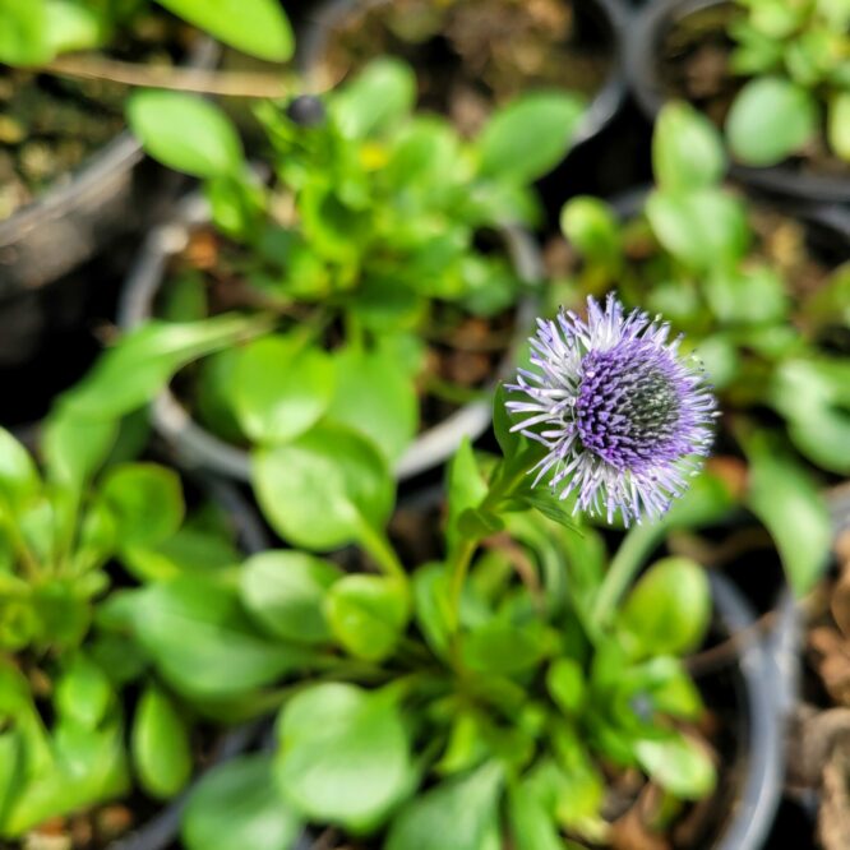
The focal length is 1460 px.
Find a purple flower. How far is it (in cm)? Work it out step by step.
Pixel: (614, 410)
Opposite edges: (571, 313), (660, 514)
Size in pixels = sqrt((660 - 571)**2 + (514 - 313)**2) = 220 px
Actual size ~ 2.5 cm
Distance = focal length * actual size / size in pixels = 1460 * 2.5 / 220 = 16.6 cm
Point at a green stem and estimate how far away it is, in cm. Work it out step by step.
Pixel: (472, 543)
Opposite edges: (449, 633), (506, 467)
Size in pixels = sqrt((506 - 449)**2 + (633 - 467)**2) = 176 px
Actual size ~ 2.2 cm
Distance = focal length * actual size / size in pixels = 1460 * 2.2 / 176 = 18.3 cm
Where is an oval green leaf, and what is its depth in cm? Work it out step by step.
Pixel: (343, 754)
Opposite edges: (319, 684), (366, 827)
Size in pixels = sqrt((366 - 319)**2 + (827 - 684)**2) = 151 px
Actual size ~ 2.2 cm
Distance = focal length * actual size / size in pixels = 1460 * 2.2 / 151 = 21.3 cm
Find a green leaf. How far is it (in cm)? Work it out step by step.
Pixel: (149, 363)
Opposite edges: (65, 403), (241, 317)
Size in pixels = sqrt((241 - 65)**2 + (403 - 317)**2) = 196 px
Actual size ~ 3.2 cm
Distance = focal length * actual size / size in pixels = 1460 * 3.2 / 196 = 23.8 cm
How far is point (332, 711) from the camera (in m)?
0.22
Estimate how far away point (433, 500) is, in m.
0.26
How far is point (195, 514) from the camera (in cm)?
24.8
